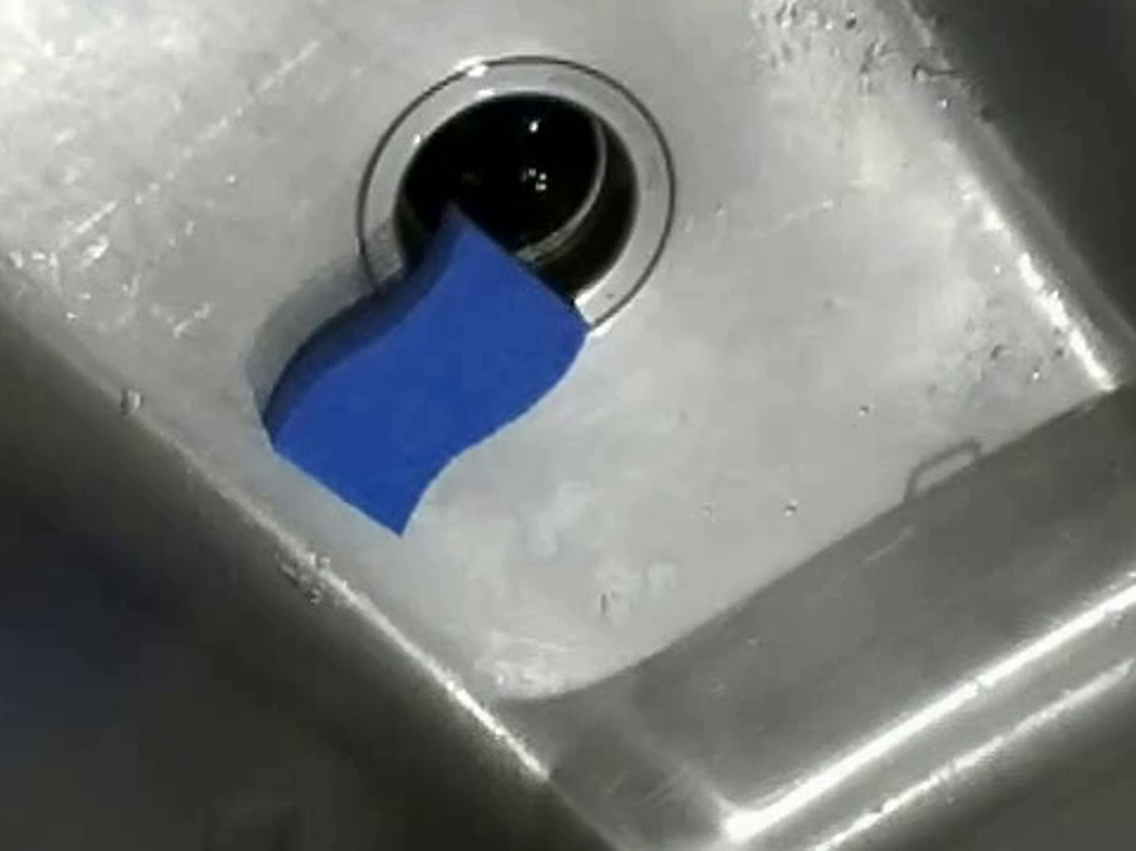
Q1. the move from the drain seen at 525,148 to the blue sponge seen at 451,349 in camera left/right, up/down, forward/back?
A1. left by 2.7cm, then down by 7.1cm, then forward by 1.5cm

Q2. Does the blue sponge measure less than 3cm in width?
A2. no

